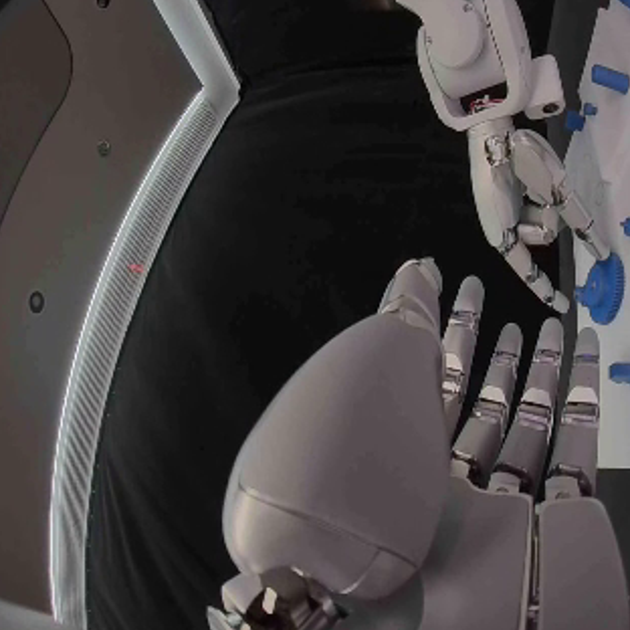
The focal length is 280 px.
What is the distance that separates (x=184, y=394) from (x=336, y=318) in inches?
24.49

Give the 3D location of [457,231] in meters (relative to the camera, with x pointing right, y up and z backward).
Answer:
(0.339, 0.166, -0.583)

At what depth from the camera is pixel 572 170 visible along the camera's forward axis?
0.870 ft

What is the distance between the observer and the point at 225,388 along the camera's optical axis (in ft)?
2.749

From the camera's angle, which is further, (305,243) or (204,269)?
(204,269)

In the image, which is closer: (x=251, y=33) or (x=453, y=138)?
(x=453, y=138)

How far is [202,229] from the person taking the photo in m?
1.147

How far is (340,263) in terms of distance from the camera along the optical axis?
73.0cm

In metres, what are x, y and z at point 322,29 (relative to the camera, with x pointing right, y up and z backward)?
(-0.035, 1.066, -1.027)

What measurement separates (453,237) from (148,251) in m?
1.421

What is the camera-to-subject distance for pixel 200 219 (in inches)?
46.57

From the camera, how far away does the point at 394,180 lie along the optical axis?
28.24 inches

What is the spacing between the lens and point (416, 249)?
0.627 metres

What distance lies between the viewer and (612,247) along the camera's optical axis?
0.160 m

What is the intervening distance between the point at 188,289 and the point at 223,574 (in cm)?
82.0

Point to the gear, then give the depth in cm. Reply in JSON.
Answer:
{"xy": [606, 291], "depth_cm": 15.6}

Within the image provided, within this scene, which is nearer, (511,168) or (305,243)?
(511,168)

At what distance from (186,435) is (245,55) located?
5.049ft
